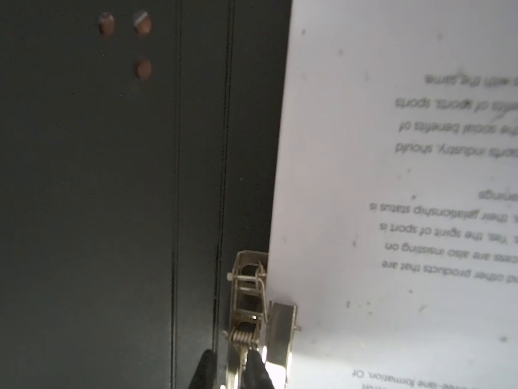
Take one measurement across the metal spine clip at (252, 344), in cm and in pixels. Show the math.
Real size ≈ 2.5 cm
Edge pixels: (229, 344), (290, 345)
Apparent size = √((290 - 229)² + (345 - 344)²) = 61 px
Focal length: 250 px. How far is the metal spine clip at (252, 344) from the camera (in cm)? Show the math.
Distance from the camera = focal length · real size / apparent size = 250 · 2.5 / 61 = 10.2 cm
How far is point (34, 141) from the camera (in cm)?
11.1
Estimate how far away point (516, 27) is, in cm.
7.3
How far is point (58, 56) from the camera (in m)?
0.10
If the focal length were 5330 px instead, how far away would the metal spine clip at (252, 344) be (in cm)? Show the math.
Distance from the camera = focal length · real size / apparent size = 5330 · 2.5 / 61 = 218.4 cm
